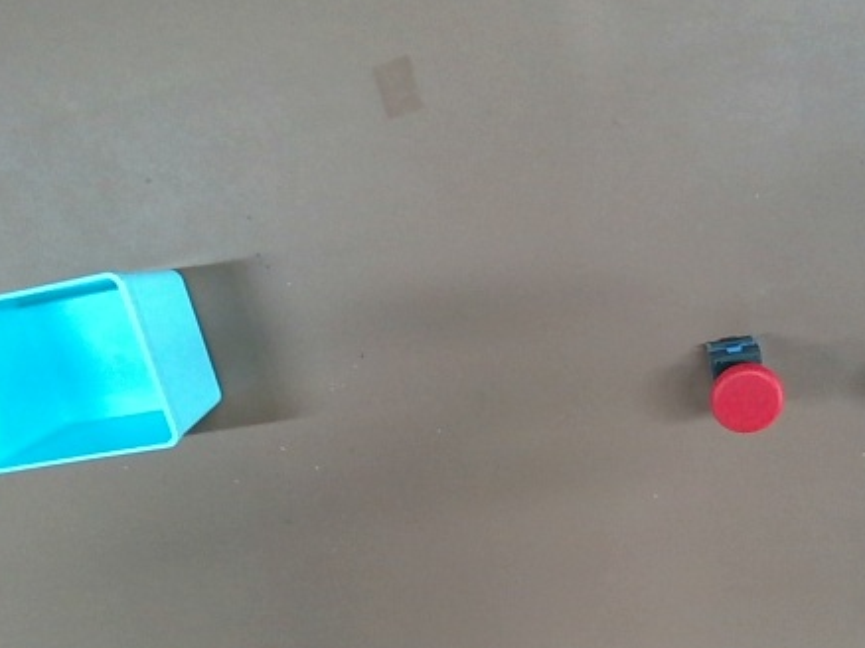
(1) Judging by the image, how wide do you think the red button is? Measure in cm. Answer in JSON.
Solution: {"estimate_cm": 3.7}
(2) In the actual world, the red button at column 749, row 396 is how far from the blue bin at column 89, row 366? Measure in cm. Answer in JSON.
Solution: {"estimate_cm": 44.8}
(3) Next: the blue bin or the red button, which is closer to the camera? Answer in JSON.
Solution: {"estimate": "red button"}
